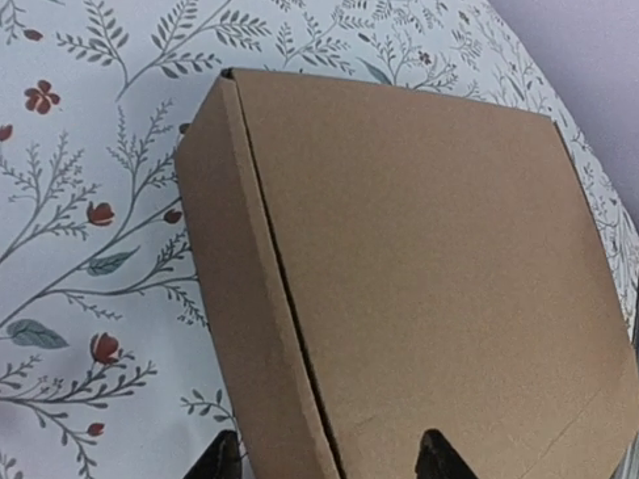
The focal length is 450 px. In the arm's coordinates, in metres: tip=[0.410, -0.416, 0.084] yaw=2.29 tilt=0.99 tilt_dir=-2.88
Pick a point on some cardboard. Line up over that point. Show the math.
Cardboard: at (399, 253)
Going straight down, the gripper lands at: (206, 429)
Gap right in the image: about 0.045 m
Gap up in the image: about 0.065 m
Image right, in the arm's axes = (cos(yaw), sin(yaw)) = (cos(2.29), sin(2.29)) = (-0.659, 0.752)
Image up, in the arm's axes = (-sin(yaw), cos(yaw)) = (-0.752, -0.659)
Move = gap right * image right + gap up * image up = 0.045 * (-0.659, 0.752) + 0.065 * (-0.752, -0.659) = (-0.079, -0.009) m
New position = tip + move = (0.410, -0.416) + (-0.079, -0.009) = (0.331, -0.425) m
Length of the move = sqrt((-0.079)^2 + (-0.009)^2) = 0.080 m
Lined up already (within 0.02 m)? 0.080 >= 0.02, so no
